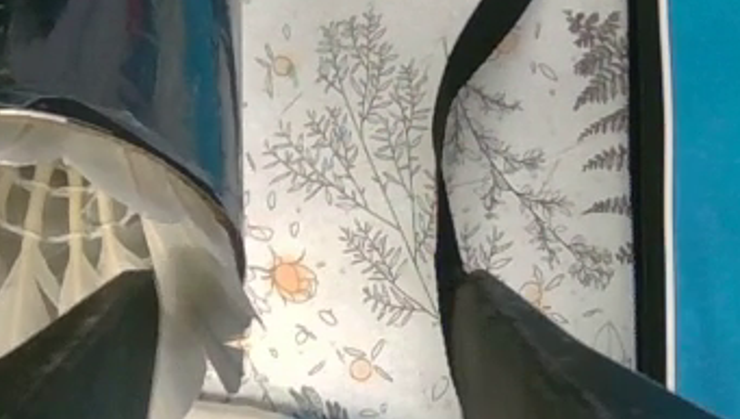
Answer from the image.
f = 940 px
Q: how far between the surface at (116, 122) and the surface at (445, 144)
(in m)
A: 0.284 m.
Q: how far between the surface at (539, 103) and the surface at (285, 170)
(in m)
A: 0.110 m.
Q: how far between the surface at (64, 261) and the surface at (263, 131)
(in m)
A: 0.255 m.
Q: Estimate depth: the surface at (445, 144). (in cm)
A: 39.5 cm.
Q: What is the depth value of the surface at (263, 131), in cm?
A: 39.8 cm.
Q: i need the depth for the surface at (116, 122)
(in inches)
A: 4.7 in.
